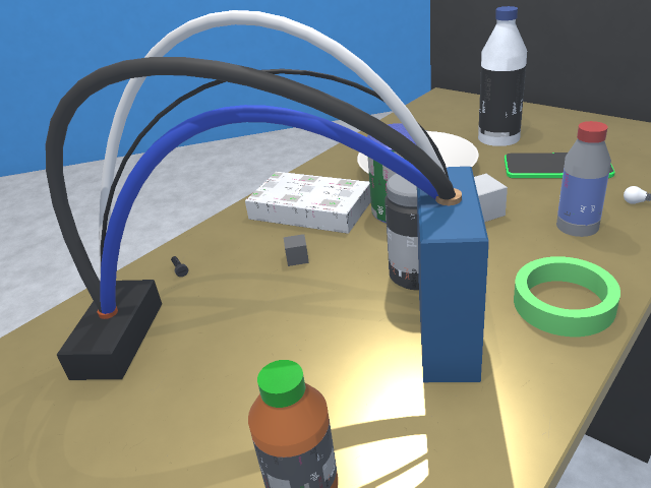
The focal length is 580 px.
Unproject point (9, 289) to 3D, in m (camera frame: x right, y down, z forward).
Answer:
(-1.109, 0.159, 2.110)

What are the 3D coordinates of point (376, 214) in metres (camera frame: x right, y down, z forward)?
(0.066, -0.038, 0.747)

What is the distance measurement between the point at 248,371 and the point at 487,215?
35.7cm

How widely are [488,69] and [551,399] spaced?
537 mm

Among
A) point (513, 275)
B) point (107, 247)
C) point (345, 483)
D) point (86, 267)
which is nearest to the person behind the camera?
point (345, 483)

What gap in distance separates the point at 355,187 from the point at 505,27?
323 mm

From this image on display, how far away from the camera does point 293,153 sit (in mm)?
2847

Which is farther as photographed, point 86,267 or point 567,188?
point 567,188

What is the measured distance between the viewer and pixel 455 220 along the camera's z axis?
0.451m

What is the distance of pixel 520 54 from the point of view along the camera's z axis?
2.724 ft

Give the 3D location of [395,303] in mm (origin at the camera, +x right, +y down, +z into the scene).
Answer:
(73, 63, 611)

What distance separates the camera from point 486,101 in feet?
2.881

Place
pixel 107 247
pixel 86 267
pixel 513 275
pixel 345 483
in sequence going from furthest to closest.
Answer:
pixel 513 275 → pixel 86 267 → pixel 107 247 → pixel 345 483

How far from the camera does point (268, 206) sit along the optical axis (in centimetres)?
76.5

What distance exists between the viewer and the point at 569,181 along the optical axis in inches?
25.66

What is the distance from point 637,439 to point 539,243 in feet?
2.735

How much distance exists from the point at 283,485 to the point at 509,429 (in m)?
0.187

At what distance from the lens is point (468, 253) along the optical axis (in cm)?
43.3

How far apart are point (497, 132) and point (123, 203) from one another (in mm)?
604

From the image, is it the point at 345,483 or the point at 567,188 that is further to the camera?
the point at 567,188

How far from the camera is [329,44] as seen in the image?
419 mm

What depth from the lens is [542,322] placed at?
1.798 ft
